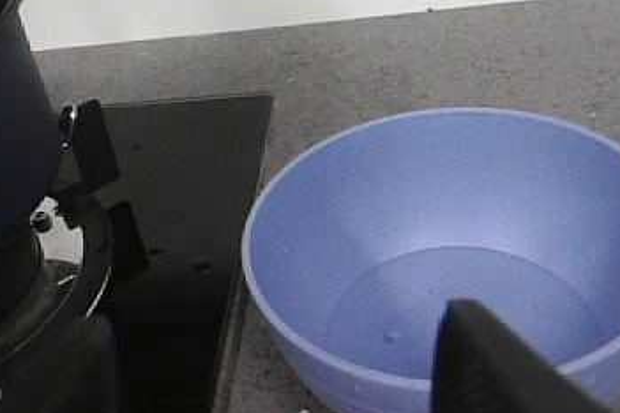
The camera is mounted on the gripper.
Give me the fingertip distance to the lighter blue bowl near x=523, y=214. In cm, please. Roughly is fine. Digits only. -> 27
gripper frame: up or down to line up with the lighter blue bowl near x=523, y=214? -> down
